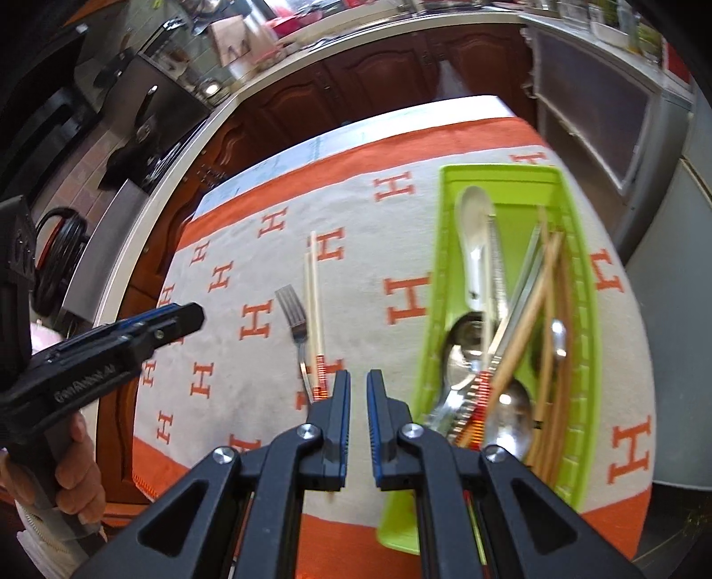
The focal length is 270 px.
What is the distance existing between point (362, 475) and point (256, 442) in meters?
0.113

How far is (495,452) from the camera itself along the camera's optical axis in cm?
6.5

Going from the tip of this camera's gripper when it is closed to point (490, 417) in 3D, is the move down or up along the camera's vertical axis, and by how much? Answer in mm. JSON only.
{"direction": "down", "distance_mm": 34}

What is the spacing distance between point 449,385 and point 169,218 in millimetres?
702

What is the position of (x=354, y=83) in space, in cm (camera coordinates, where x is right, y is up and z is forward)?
(-0.8, 79.1, 71.9)

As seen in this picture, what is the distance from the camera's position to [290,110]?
0.820 m

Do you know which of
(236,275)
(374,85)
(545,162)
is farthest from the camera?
(374,85)

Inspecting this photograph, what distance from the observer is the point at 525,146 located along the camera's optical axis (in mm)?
246

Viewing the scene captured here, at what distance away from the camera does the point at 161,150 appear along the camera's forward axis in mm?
646

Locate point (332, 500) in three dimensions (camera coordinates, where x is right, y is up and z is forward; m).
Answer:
(-0.020, -0.156, 0.179)

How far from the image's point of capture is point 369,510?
0.166 m

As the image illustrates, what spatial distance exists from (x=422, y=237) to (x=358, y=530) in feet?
0.868

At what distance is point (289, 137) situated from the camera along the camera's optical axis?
935 millimetres

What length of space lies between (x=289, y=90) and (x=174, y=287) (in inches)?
32.57

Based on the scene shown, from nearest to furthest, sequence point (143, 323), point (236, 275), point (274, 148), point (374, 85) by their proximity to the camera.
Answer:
point (143, 323)
point (236, 275)
point (374, 85)
point (274, 148)

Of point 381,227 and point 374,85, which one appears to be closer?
point 381,227

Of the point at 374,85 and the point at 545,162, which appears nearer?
the point at 545,162

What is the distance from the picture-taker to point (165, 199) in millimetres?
507

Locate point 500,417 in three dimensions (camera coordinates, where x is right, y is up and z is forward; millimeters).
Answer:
(90, -70, 144)

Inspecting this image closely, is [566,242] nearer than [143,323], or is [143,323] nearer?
[143,323]

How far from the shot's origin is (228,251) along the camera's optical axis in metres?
0.377

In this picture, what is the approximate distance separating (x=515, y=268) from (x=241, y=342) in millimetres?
287

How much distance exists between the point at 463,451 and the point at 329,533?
0.583ft

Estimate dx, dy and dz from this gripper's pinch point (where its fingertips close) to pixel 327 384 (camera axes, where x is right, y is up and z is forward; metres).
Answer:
(-0.027, -0.029, 0.096)

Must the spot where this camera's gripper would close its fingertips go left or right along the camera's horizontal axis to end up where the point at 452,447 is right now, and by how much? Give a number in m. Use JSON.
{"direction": "right", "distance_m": 0.029}

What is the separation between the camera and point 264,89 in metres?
0.723

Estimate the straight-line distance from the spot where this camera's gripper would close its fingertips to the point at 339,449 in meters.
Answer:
0.057
